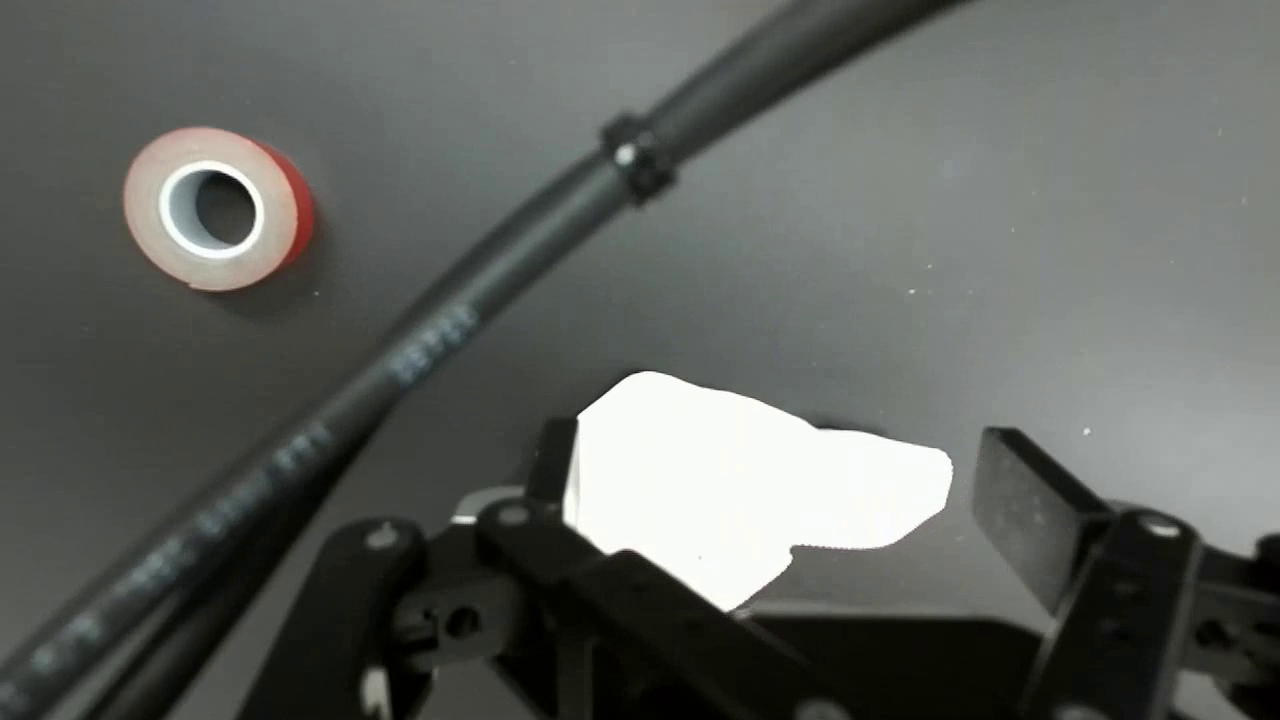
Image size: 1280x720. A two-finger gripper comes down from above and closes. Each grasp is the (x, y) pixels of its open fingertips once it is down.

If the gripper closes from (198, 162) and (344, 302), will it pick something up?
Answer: No

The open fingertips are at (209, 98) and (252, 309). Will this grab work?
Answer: Yes

